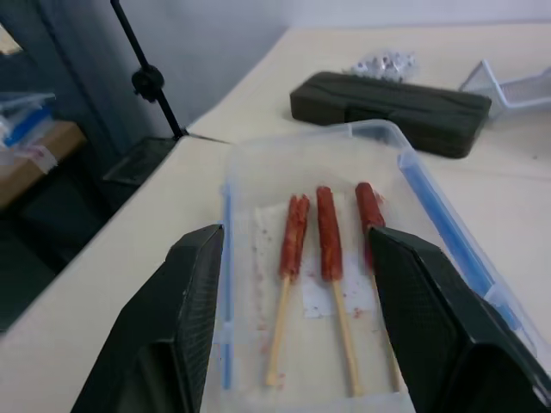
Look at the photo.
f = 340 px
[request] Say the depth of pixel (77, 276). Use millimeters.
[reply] around 280 mm
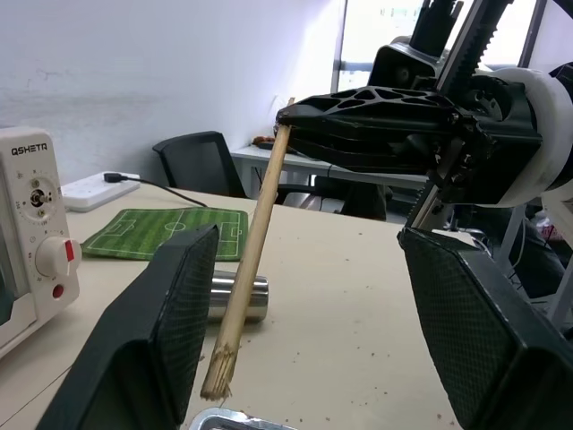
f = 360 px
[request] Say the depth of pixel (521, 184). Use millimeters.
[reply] around 148 mm
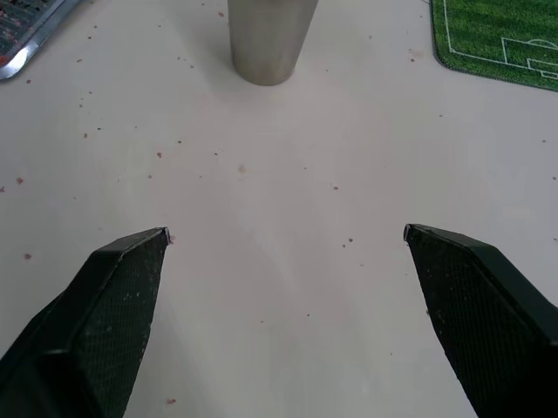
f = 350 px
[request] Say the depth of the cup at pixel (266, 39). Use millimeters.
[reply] around 212 mm
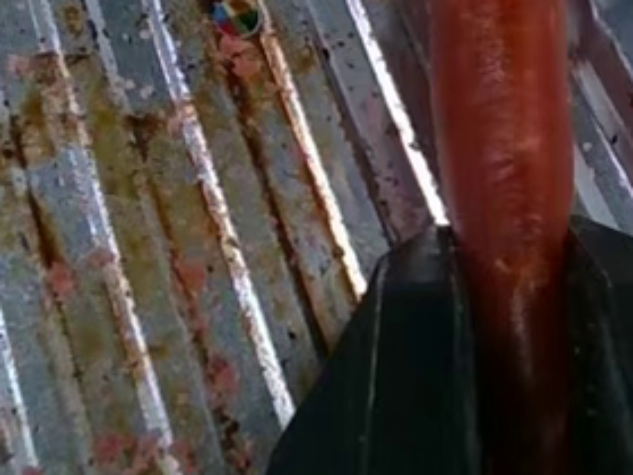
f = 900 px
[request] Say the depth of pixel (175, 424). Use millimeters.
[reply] around 101 mm
